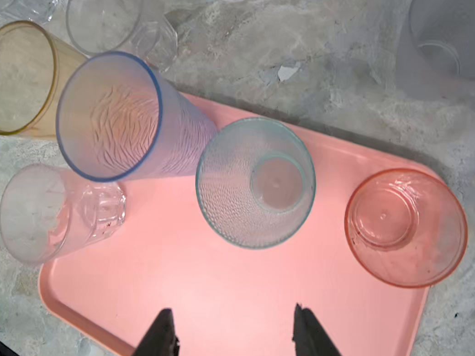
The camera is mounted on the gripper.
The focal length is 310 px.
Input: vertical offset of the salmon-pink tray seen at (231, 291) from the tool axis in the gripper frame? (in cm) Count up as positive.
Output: -16.9
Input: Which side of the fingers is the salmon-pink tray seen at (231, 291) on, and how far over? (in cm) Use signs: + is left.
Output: -0.2
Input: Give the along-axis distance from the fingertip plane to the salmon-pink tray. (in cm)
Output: 15.6
